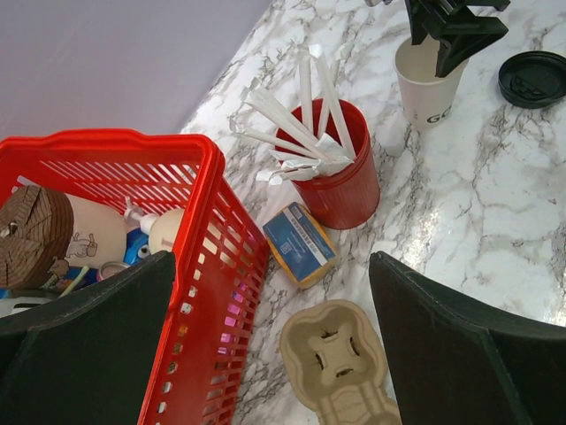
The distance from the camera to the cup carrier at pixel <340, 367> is 40.0 cm.
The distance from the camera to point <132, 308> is 10.9 cm.
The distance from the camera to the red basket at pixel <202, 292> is 32.7 cm.
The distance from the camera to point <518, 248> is 41.3 cm.
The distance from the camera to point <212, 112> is 66.3 cm.
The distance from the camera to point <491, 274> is 41.2 cm.
